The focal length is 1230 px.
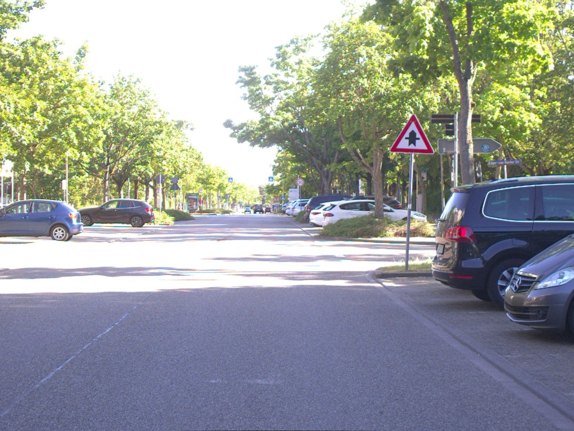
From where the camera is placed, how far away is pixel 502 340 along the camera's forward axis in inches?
524

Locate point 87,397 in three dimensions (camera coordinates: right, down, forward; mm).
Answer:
(-1536, 1394, 9451)

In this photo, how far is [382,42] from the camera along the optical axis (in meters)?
45.3

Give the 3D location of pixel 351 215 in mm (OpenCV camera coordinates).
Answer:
(2652, -5, 50527)

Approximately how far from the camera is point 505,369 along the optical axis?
37.1 ft

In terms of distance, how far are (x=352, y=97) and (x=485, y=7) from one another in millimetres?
20340

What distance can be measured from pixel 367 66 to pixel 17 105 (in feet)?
41.1

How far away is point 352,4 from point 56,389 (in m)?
38.9

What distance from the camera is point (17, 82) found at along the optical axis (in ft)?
176

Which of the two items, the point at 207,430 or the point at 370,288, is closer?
the point at 207,430

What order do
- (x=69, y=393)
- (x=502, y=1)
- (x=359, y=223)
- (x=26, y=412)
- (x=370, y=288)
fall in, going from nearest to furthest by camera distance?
(x=26, y=412) → (x=69, y=393) → (x=370, y=288) → (x=502, y=1) → (x=359, y=223)

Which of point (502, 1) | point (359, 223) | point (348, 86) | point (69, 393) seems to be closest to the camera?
point (69, 393)

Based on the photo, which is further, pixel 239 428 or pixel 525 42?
pixel 525 42

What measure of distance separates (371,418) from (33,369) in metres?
3.57

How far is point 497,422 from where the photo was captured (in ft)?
28.2

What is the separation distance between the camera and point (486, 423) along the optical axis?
28.0 feet

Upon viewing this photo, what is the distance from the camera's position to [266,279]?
23.0 meters

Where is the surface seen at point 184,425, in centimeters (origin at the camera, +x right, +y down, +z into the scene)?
(-70, 143, 841)

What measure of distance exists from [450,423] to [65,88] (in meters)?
55.2

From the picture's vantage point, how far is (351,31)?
4498cm

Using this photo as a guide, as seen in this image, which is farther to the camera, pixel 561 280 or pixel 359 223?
pixel 359 223

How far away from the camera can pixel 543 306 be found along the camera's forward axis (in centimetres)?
1252

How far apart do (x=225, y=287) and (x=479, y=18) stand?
851cm
